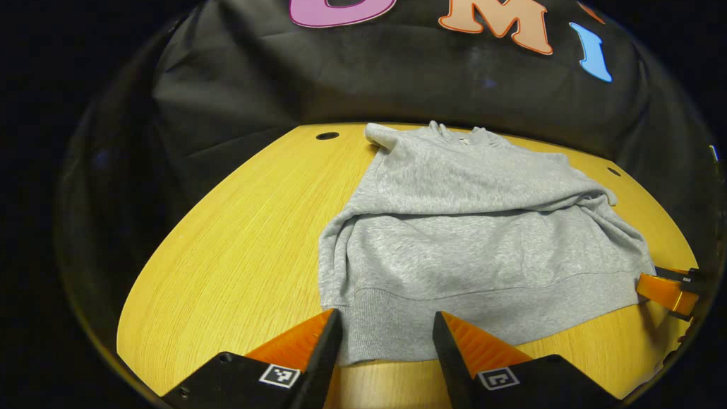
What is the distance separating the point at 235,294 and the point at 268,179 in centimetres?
22.7

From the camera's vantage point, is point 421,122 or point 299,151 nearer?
point 299,151

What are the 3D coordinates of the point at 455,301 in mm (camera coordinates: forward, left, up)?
(139, -65, -79)

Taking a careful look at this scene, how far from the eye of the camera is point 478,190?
22.5cm

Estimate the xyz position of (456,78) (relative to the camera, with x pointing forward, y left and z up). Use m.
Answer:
(0.440, -0.211, 0.359)

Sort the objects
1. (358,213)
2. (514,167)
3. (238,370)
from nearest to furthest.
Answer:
1. (238,370)
2. (358,213)
3. (514,167)

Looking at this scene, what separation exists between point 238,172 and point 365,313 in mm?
383

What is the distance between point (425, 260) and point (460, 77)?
518 millimetres

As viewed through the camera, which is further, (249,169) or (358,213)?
(249,169)

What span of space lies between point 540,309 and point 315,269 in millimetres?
190

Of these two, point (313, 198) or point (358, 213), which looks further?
point (313, 198)

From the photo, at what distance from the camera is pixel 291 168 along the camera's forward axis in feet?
1.21

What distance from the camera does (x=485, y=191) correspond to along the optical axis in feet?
0.73

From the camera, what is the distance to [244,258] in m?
0.20

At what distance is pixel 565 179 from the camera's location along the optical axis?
21.3 centimetres

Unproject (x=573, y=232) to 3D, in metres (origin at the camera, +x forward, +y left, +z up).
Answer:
(0.169, -0.232, -0.029)

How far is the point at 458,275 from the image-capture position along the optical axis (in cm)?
15.5

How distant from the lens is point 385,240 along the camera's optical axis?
194mm

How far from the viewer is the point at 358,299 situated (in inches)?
5.54

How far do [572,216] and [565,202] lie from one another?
0.02m

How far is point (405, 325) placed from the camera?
126 millimetres

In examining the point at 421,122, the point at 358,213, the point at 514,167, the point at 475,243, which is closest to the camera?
the point at 475,243

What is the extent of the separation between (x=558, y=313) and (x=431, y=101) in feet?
1.82
